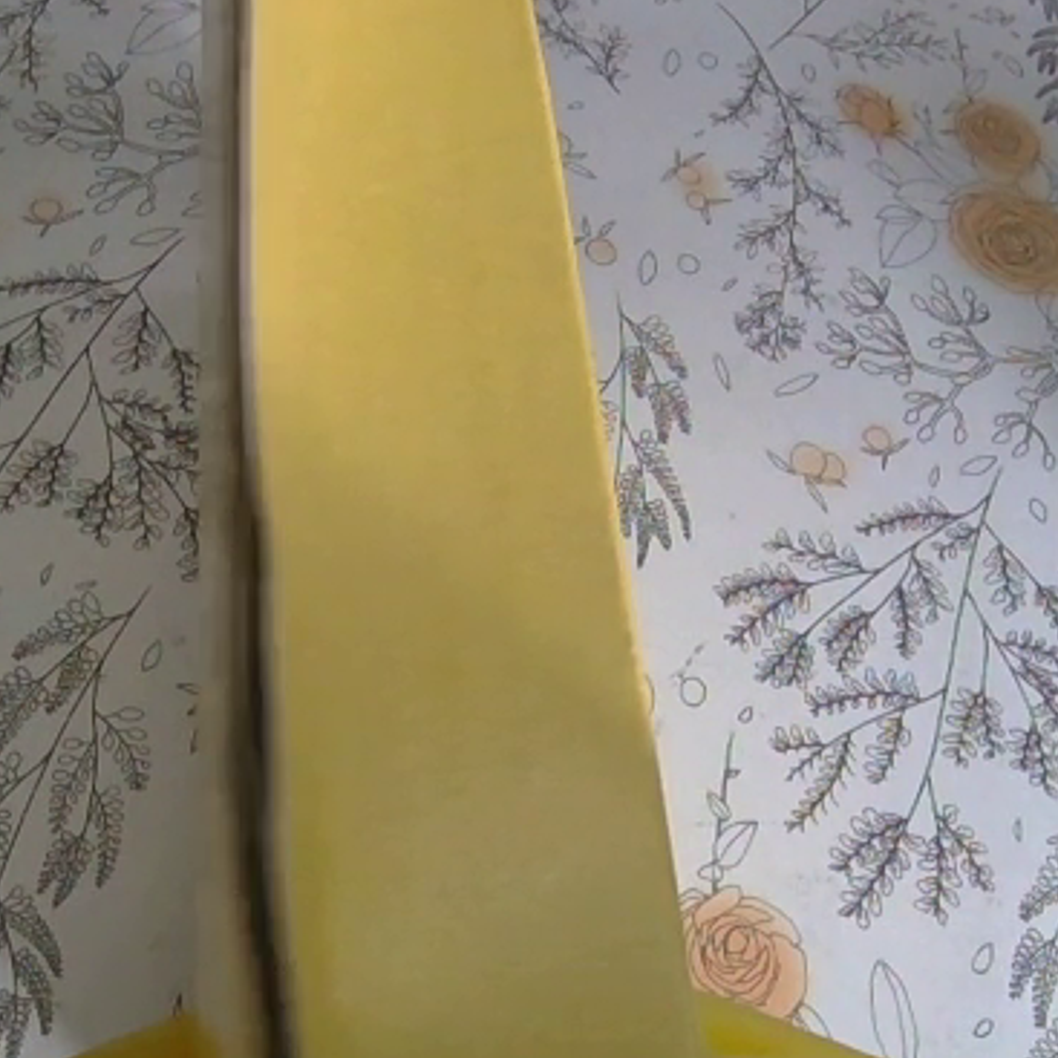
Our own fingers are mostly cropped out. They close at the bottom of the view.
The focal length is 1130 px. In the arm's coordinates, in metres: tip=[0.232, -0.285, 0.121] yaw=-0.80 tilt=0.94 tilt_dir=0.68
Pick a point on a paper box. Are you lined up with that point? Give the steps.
Paper box: at (425, 529)
Where the gripper would land if lowered vertically: (455, 1052)
Error right in the image ≈ -0.007 m
Error up in the image ≈ 0.027 m
Image right, in the arm's axes = (cos(yaw), sin(yaw)) = (cos(-0.80), sin(-0.80)) = (0.697, -0.717)
Image up, in the arm's axes = (-sin(yaw), cos(yaw)) = (0.717, 0.697)
Move = error right × image right + error up × image up = -0.007 × (0.697, -0.717) + 0.027 × (0.717, 0.697) = (0.014, 0.024) m
Target = tip + move = (0.232, -0.285) + (0.014, 0.024) = (0.246, -0.261) m
Length of the move = √(0.014² + 0.024²) = 0.028 m
Lined up (within 0.02 m)? 0.028 ≥ 0.02, so no
